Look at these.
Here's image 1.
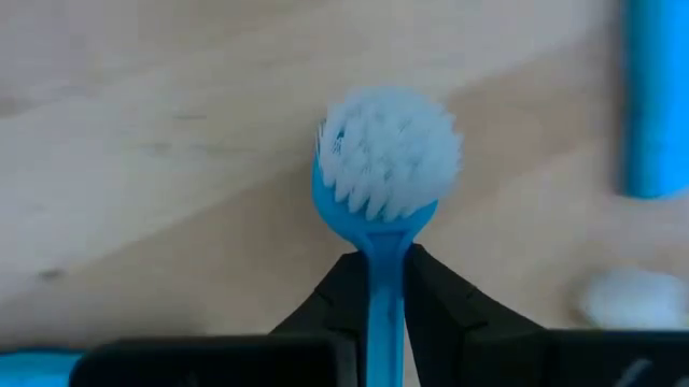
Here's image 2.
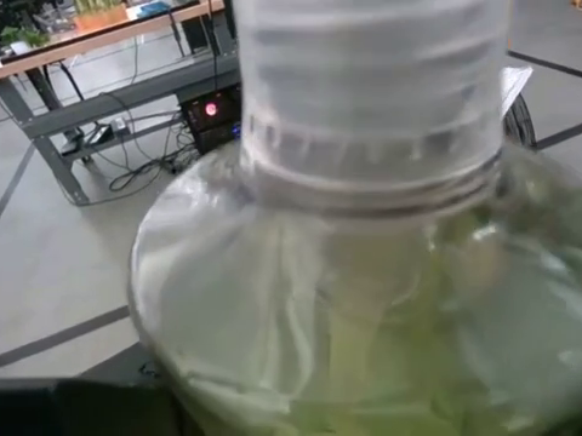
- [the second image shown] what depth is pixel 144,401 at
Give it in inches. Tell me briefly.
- The picture puts pixel 144,401 at a depth of 2 in.
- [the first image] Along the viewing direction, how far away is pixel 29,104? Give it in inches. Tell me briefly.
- The camera sees pixel 29,104 at a depth of 4 in.
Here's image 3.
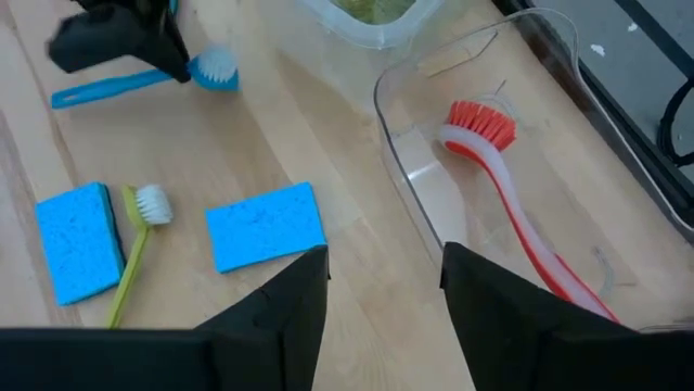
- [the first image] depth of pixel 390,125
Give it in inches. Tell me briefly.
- From the lens, pixel 390,125 is about 4 in away.
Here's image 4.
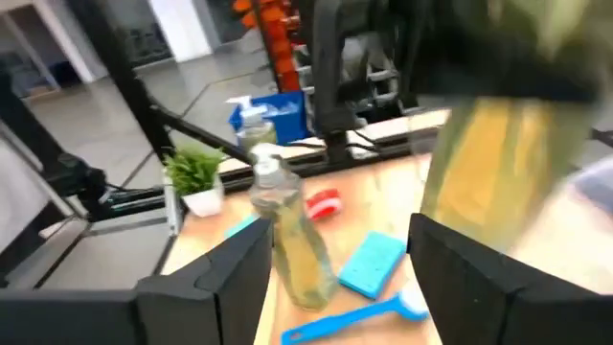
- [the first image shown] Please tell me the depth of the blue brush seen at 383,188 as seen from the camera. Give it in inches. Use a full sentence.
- Seen from the camera, the blue brush seen at 383,188 lies at a depth of 4 in.
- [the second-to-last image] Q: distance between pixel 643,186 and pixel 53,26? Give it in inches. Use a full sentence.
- The vector from pixel 643,186 to pixel 53,26 has a length of 27 in.
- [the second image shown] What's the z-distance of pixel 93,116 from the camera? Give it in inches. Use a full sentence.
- As far as I can tell, pixel 93,116 is 86 in from the camera.
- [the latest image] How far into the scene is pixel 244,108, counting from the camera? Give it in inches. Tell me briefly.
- In camera coordinates, pixel 244,108 has a depth of 19 in.
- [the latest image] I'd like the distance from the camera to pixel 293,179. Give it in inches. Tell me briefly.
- From the lens, pixel 293,179 is about 14 in away.
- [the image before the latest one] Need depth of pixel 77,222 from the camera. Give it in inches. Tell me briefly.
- Pixel 77,222 sits 13 in from the camera.
